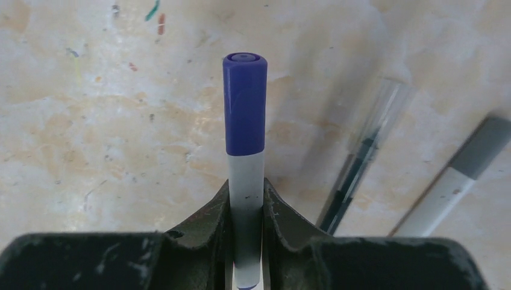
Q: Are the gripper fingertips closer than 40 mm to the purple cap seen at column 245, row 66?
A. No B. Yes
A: A.
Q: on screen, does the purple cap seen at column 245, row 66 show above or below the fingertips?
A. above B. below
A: A.
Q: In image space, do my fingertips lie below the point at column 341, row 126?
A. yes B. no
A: A.
